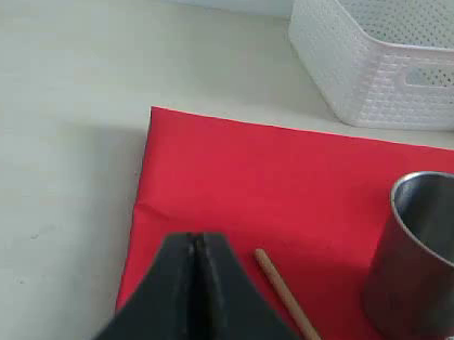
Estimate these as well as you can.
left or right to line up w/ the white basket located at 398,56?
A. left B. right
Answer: B
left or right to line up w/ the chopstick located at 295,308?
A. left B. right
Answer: B
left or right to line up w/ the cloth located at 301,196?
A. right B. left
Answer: A
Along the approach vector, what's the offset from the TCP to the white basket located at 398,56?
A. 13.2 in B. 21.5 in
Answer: A
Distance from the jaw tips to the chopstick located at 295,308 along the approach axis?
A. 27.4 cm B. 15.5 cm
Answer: B
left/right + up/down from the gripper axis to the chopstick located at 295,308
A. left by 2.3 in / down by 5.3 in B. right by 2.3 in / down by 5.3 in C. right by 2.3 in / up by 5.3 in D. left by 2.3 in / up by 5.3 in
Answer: B
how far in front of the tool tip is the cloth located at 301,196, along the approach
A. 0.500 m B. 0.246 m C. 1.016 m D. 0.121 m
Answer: B
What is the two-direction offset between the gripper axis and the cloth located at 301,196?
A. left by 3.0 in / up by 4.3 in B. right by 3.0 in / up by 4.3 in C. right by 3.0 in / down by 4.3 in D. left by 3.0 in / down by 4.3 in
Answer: C
